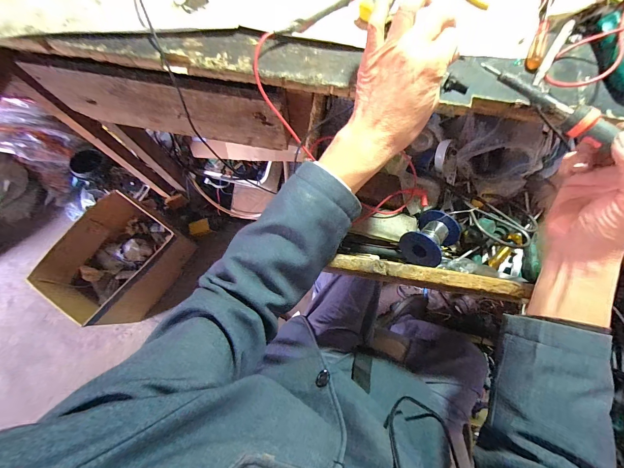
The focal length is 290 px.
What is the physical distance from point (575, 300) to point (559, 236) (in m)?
0.067

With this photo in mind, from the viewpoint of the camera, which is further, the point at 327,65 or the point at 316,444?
the point at 327,65

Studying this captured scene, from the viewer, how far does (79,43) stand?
34.3cm

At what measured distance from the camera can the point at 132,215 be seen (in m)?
0.988

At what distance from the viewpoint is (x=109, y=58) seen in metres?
0.351

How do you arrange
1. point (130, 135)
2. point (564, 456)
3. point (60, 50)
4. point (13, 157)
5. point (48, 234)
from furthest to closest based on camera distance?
point (48, 234), point (13, 157), point (130, 135), point (60, 50), point (564, 456)

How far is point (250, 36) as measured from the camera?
34.4cm

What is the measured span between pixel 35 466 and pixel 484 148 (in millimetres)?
579

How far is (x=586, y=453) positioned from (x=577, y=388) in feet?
0.180

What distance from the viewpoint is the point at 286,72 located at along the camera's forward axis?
33.5cm

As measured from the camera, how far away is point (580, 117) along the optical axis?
25.4 cm

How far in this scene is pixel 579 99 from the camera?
32.8 cm

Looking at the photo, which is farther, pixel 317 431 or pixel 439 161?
pixel 439 161

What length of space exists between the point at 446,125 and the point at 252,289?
16.00 inches

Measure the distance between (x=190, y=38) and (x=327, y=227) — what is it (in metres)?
0.281

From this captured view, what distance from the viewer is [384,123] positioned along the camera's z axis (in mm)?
281

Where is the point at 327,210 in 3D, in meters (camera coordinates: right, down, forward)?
(0.016, -0.025, 0.301)

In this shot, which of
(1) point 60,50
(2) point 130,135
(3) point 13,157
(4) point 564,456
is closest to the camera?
(4) point 564,456

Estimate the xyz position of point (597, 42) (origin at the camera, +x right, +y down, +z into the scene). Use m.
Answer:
(0.333, -0.224, 0.334)

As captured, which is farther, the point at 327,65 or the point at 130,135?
the point at 130,135

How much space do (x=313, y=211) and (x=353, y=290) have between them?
0.331 meters

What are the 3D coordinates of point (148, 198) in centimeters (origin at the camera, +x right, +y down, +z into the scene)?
(-62.0, -13.5, 108.4)

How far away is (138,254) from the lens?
0.979 metres
